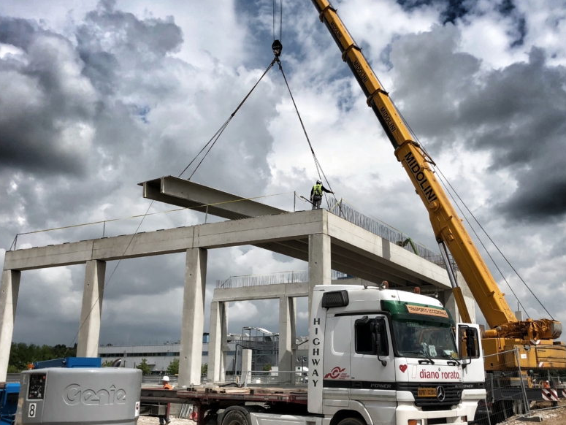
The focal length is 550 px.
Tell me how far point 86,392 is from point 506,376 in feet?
42.9

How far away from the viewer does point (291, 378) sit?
17.0 m

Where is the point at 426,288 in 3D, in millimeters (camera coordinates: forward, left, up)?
(30576, -7968, -4244)

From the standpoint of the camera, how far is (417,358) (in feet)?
35.6

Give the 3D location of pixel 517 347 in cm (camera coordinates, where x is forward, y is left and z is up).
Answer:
(1671, -716, -411)

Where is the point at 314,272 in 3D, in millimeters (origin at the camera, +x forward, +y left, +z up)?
(19927, -1139, -2137)

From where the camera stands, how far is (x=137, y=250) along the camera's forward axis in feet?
83.8

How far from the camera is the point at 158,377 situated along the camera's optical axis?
23156 mm

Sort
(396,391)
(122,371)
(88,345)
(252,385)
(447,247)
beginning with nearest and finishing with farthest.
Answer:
(122,371)
(396,391)
(252,385)
(447,247)
(88,345)

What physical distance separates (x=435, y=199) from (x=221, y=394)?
33.0 ft

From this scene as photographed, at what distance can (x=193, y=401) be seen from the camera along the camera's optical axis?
1508cm

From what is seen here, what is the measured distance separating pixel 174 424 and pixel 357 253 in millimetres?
10119

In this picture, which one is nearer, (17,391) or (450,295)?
(17,391)

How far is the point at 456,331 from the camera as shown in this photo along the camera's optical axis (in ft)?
39.7

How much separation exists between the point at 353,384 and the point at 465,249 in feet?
29.7

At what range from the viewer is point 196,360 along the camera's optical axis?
22679mm

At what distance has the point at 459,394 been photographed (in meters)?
11.4

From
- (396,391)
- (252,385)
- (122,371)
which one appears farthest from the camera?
(252,385)

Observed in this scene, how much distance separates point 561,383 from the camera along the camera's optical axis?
18.1m

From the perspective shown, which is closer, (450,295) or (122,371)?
(122,371)

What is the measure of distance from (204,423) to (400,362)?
22.4 ft

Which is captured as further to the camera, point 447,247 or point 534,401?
point 447,247

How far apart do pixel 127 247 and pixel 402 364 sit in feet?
59.1
